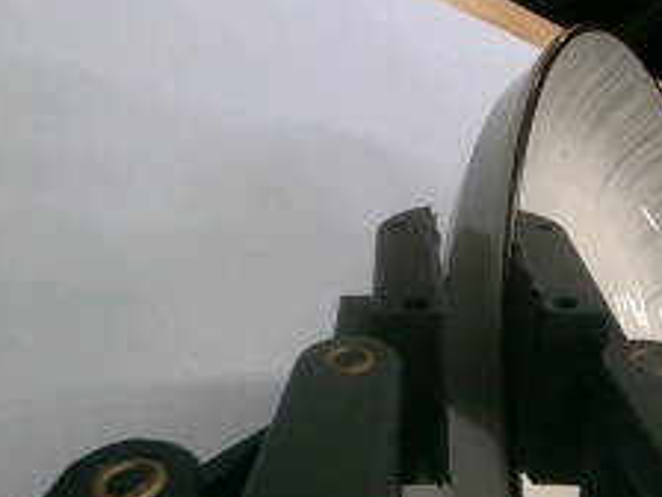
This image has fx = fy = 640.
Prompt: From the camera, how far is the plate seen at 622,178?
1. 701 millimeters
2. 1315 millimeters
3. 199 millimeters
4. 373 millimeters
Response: 3.

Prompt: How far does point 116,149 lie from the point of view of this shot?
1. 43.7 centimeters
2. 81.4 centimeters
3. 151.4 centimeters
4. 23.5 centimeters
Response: 4.

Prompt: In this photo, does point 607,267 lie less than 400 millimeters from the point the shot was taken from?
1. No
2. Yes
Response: 2.

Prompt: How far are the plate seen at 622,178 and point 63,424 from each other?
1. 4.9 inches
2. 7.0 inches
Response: 2.

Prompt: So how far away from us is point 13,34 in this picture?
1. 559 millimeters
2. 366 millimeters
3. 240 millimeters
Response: 3.

